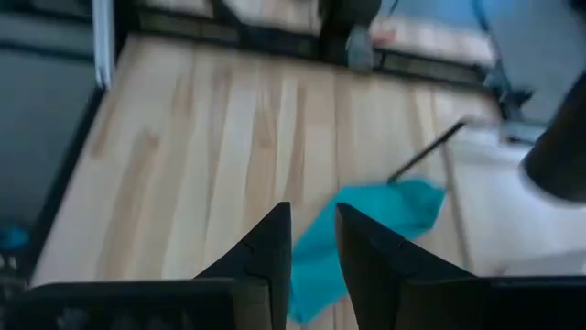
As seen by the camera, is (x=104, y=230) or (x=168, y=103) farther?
(x=168, y=103)

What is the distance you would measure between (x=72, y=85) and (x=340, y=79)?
448mm

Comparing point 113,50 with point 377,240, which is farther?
point 113,50

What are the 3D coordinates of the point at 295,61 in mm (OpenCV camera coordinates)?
(7, -194, 565)

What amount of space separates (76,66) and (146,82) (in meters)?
0.11

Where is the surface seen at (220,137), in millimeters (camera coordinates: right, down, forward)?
(-111, -42, 469)

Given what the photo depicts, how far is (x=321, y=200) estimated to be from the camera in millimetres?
455

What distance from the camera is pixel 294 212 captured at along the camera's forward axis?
1.440 ft

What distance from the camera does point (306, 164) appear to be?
1.564 ft

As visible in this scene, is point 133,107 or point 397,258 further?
point 133,107

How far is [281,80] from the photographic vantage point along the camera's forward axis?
0.54 metres

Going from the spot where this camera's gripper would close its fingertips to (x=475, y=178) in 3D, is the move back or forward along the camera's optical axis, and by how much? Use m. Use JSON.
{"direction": "forward", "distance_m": 0.231}

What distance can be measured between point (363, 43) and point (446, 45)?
0.25 m

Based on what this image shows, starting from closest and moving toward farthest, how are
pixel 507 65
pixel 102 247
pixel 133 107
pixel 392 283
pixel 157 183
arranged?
1. pixel 392 283
2. pixel 102 247
3. pixel 157 183
4. pixel 133 107
5. pixel 507 65

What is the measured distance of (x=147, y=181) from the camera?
418 mm

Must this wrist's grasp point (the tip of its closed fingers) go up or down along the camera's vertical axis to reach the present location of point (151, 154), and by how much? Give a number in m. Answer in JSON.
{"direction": "up", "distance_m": 0.034}

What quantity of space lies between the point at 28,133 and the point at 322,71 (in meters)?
0.47

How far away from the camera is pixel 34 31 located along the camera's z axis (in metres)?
0.49

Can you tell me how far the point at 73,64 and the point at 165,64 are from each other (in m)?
0.14

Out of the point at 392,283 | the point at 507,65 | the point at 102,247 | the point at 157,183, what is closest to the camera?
the point at 392,283

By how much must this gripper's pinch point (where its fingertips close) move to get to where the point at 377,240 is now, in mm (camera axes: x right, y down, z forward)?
(12, 1, -32)

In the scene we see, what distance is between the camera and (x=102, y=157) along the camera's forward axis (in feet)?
1.38

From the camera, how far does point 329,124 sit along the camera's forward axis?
519mm

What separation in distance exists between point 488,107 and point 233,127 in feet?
1.69

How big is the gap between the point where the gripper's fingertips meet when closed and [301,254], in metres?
0.30

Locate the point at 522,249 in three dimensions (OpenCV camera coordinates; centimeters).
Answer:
(24.2, 8.9, 31.0)

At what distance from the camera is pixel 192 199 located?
419 mm
